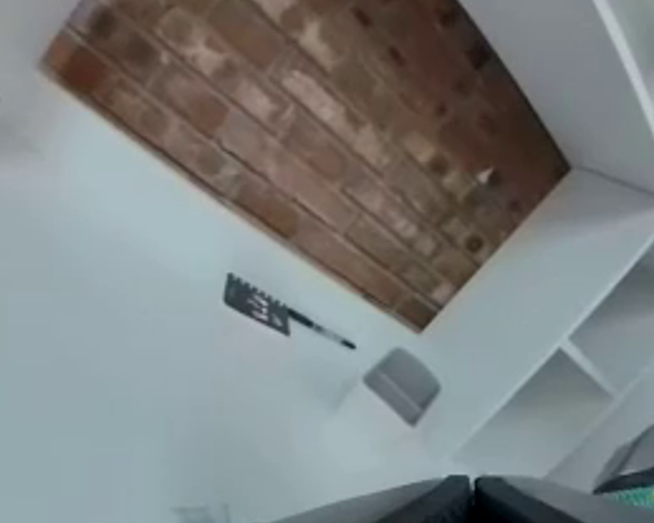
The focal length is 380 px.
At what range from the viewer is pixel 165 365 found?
352 millimetres

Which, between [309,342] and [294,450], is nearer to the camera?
[294,450]

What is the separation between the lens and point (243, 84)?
55.5 centimetres

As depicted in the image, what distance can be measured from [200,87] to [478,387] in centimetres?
58.7

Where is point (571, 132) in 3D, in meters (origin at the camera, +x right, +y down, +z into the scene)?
(0.364, -0.213, 0.496)

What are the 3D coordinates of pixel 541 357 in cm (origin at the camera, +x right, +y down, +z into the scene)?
(27.8, 12.9, 43.8)

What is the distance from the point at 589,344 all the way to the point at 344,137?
1.994 feet

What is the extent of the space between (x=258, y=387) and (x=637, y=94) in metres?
0.520

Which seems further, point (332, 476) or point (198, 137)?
point (198, 137)

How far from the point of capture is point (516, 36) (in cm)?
42.3

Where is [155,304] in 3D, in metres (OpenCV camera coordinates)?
(-0.183, 0.043, 0.417)

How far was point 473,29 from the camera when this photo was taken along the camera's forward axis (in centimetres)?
54.5

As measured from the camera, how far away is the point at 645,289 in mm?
571

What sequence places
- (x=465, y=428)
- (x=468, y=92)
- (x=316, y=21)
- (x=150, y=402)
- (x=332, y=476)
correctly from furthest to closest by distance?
(x=468, y=92) → (x=316, y=21) → (x=465, y=428) → (x=332, y=476) → (x=150, y=402)

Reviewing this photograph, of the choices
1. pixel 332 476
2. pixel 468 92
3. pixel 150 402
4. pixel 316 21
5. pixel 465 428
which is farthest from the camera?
pixel 468 92

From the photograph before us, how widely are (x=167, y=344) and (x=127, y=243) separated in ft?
0.523

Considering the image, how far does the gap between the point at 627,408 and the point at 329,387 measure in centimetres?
62.3

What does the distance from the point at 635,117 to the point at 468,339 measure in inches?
15.83

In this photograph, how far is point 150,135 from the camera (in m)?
0.566

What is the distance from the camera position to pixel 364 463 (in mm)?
404

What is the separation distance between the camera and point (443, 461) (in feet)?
1.626

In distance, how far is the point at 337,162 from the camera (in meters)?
0.621

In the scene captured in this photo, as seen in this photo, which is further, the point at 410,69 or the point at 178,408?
the point at 410,69
